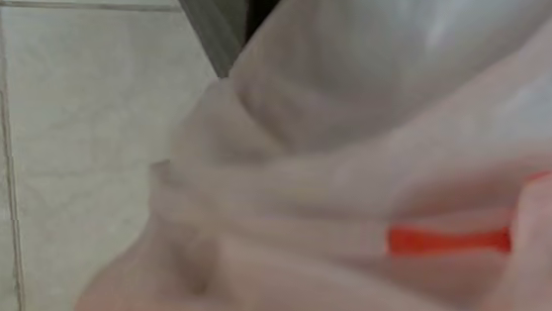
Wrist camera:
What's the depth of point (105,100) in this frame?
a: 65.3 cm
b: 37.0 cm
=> b
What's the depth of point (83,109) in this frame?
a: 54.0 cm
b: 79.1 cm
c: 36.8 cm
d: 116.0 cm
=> c
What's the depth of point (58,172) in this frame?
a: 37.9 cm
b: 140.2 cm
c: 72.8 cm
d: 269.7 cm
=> a
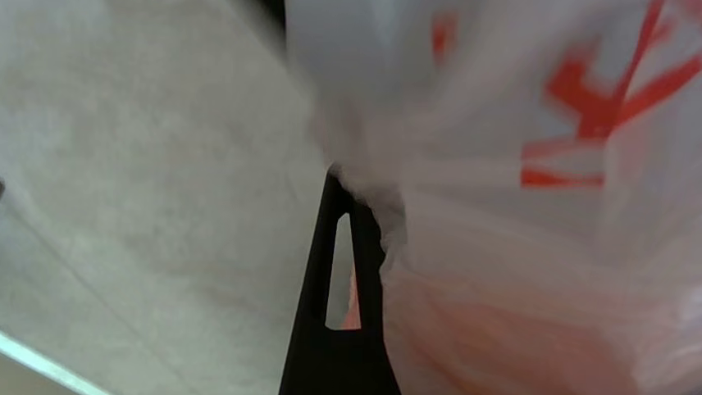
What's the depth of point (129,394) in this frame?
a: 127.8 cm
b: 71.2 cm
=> b
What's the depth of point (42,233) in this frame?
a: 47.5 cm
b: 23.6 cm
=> a
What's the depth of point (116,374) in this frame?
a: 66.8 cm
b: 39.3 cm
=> a
